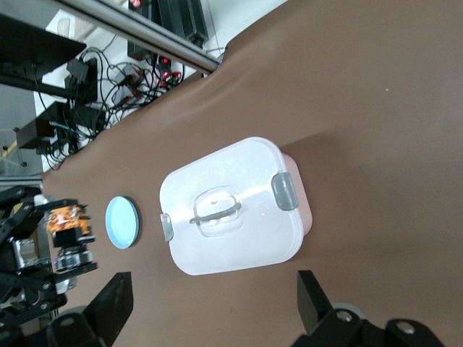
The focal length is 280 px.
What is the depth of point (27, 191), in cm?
34.9
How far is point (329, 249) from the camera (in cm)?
59.5
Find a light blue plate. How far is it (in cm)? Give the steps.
Location: (123, 223)
Edge pixels: (122, 196), (122, 248)
Span in the image = 248 - 196 = 52 px
Physical span ≈ 18.5 cm
Distance from the camera = focal length · physical span / span in the image = 280 · 18.5 / 52 = 99.6 cm
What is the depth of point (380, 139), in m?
0.538
